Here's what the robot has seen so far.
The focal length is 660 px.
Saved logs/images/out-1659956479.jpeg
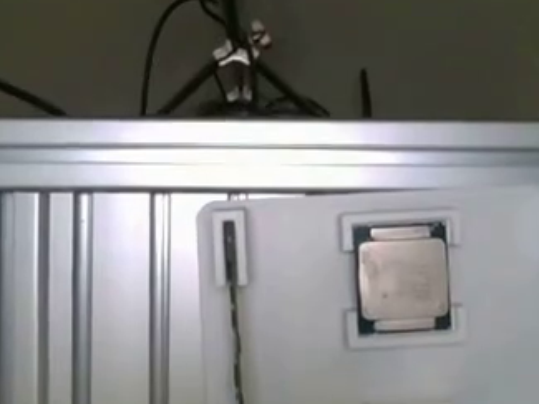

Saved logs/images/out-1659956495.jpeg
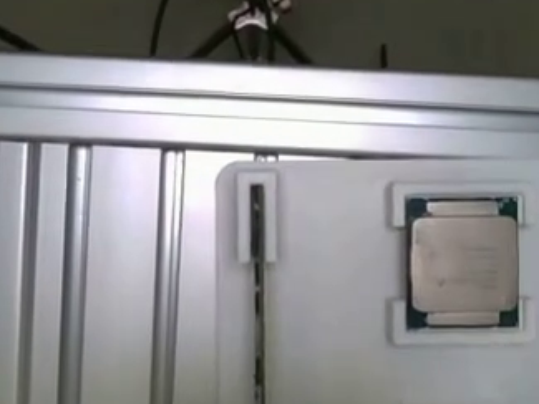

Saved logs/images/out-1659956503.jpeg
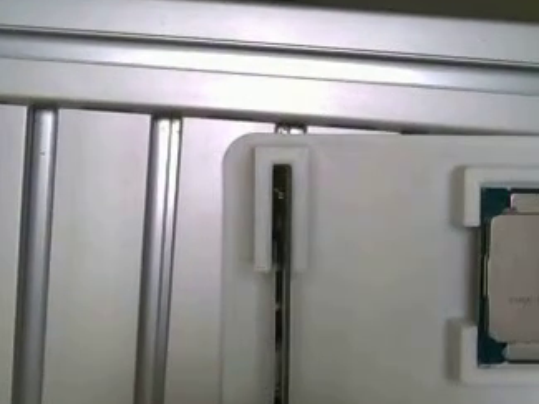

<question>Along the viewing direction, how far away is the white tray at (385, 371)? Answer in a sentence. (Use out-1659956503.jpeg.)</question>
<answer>The white tray at (385, 371) is at a depth of 204 mm.</answer>
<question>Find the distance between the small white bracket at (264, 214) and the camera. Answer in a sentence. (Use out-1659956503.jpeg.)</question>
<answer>The small white bracket at (264, 214) has a depth from the camera of 182 mm.</answer>
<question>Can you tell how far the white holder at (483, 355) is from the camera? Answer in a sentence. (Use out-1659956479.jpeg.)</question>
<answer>Seen from the camera, the white holder at (483, 355) lies at a depth of 326 mm.</answer>
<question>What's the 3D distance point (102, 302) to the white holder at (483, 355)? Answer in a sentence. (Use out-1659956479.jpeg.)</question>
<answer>The straight-line distance between point (102, 302) and the white holder at (483, 355) is 194 mm.</answer>
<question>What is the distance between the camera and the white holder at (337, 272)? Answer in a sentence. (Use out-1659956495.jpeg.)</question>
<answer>The white holder at (337, 272) sits 272 mm from the camera.</answer>
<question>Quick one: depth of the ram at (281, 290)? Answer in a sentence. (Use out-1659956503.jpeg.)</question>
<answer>The image puts the ram at (281, 290) at a depth of 192 mm.</answer>
